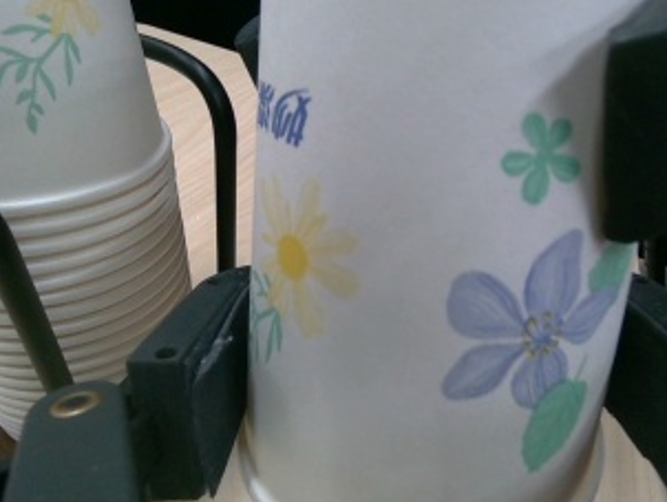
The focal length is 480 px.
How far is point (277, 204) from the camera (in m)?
0.061
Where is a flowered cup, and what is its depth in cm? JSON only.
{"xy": [440, 290], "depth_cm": 5.5}
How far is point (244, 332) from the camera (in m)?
0.078
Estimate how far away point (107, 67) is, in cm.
10.6
